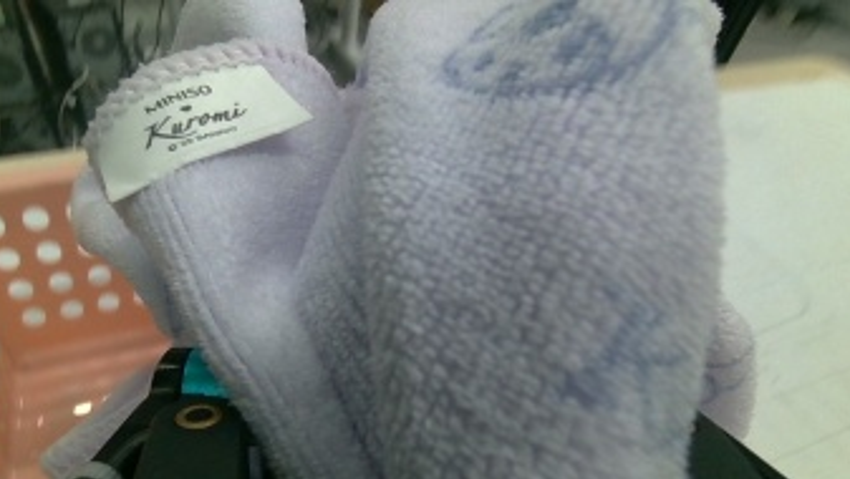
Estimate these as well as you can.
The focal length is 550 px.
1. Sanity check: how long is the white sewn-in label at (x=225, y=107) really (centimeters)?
3.3
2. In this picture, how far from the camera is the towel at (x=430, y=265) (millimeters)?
61
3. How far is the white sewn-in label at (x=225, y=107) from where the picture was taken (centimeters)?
8.9
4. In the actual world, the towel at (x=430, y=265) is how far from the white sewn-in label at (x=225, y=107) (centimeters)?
4.9
